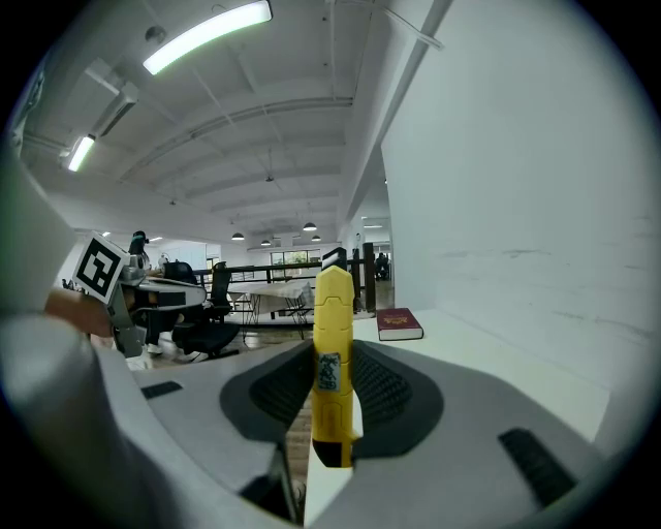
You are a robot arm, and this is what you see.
Comparing how far the spot at [344, 317] and the spot at [446, 281] are from the camera, the farther is the spot at [446, 281].
The Euclidean distance from the spot at [344, 317] to the spot at [237, 301] measures 2.5 metres.
Relative to the camera, the spot at [254, 139] sits at a depth of 2.6 metres.
Comparing the spot at [224, 336] and the spot at [335, 230], the more distant object is the spot at [335, 230].
Given the spot at [347, 147] and the spot at [237, 301], the farther one from the lens is the spot at [347, 147].
The spot at [446, 281] and the spot at [347, 147] are 3.2 metres apart.
